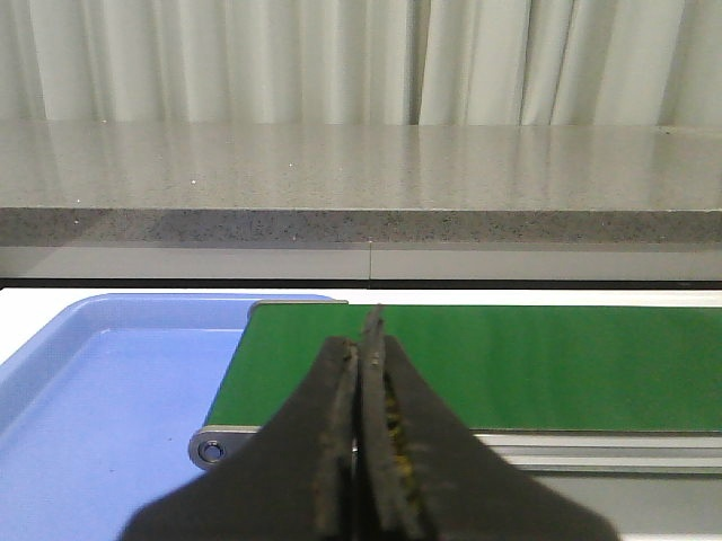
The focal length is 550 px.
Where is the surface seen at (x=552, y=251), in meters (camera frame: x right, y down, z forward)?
(0.215, 0.007, 0.628)

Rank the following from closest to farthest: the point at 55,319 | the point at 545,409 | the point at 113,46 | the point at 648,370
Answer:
1. the point at 545,409
2. the point at 648,370
3. the point at 55,319
4. the point at 113,46

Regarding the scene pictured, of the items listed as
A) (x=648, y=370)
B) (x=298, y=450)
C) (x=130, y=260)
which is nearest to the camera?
(x=298, y=450)

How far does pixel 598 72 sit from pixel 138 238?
1.019 metres

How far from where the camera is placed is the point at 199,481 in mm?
66

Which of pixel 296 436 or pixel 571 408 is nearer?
pixel 296 436

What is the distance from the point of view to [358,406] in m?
0.098

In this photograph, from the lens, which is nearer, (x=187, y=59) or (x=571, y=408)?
(x=571, y=408)

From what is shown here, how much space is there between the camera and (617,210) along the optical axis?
0.602 meters

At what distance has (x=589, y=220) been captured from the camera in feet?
1.986

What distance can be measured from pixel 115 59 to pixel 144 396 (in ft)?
3.030

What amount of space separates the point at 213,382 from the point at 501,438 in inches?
9.82

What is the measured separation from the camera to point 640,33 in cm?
116.4

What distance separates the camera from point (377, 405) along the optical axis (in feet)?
0.299

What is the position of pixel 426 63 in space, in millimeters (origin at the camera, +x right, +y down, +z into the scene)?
(138, -386, 1177)

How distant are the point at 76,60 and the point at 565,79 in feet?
3.354

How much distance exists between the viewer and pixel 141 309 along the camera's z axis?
0.534m

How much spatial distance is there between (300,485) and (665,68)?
1353 millimetres

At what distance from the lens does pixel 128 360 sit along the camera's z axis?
488mm

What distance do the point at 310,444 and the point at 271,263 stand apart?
1.862ft

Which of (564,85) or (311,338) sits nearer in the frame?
(311,338)

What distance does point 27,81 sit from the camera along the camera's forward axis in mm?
1150

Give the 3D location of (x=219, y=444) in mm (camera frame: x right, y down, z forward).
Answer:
(-78, 109, 304)
